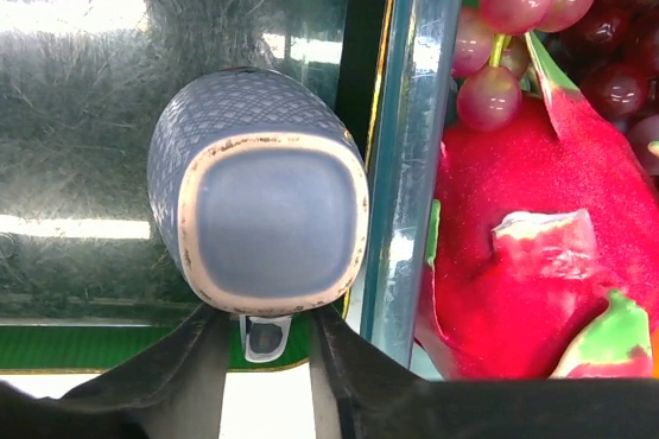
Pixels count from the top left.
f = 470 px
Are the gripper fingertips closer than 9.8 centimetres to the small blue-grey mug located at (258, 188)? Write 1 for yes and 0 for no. 1
